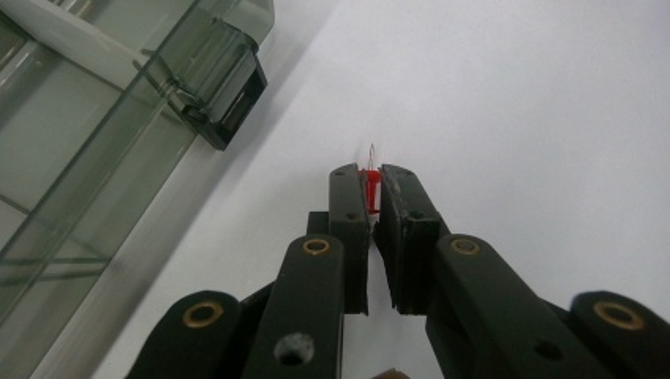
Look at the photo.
Between the spot at 302,100 and the spot at 479,206, how far is it in cm? Tell me briefly.
Answer:
Just about 7.2 centimeters.
How far away from the viewer does the spot at 354,193 sit in cm? Tell me briefly.
Answer:
Approximately 8.4 centimeters.
Find out if the spot at 610,86 is farther than 32 centimeters from the camera
Answer:
nope
In the actual world, the spot at 87,302 is how far from the spot at 277,182 in cm? Tell me briefly.
Answer:
Around 6.6 centimeters, point to point.
Let me check the distance from the spot at 354,193 to the spot at 610,86. Use cm. Tell me briefly.
Answer:
~12.2 centimeters
What depth would a depth sensor at the camera report for the spot at 87,302 in cm? Answer in a sentence.
Answer:
I'd say 10.1 centimeters.
